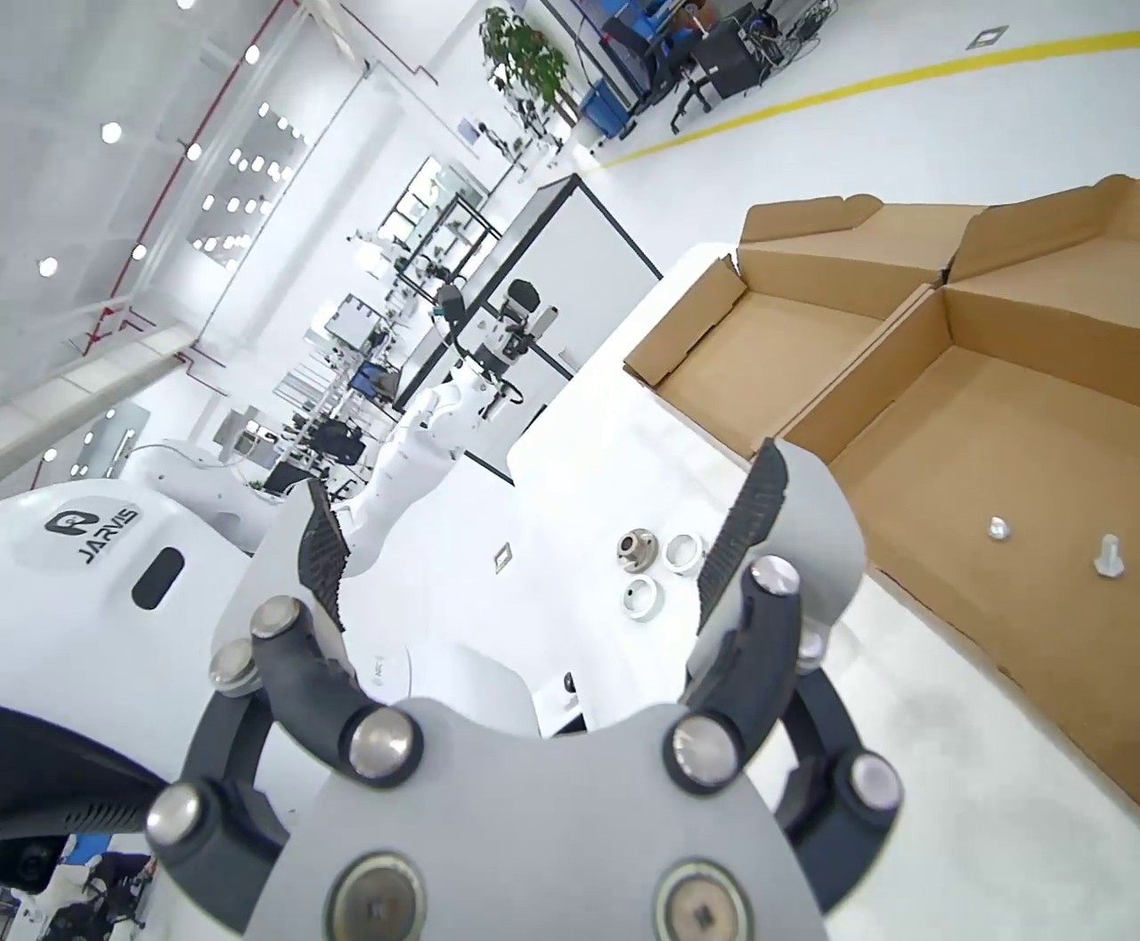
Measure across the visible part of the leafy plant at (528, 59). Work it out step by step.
Real size ≈ 73.6 cm
Opposite edges: (482, 43), (565, 72)
Apparent size = √((565 − 482)² + (72 − 43)²) = 88 px
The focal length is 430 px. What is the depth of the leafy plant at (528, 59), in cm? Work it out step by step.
Depth = focal length × real size ÷ apparent size = 430 × 73.6 ÷ 88 = 359.6 cm
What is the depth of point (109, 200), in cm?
413.5
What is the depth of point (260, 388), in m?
5.629
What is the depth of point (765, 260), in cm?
56.2
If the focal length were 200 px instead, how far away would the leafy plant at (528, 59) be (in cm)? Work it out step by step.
Depth = focal length × real size ÷ apparent size = 200 × 73.6 ÷ 88 = 167.3 cm
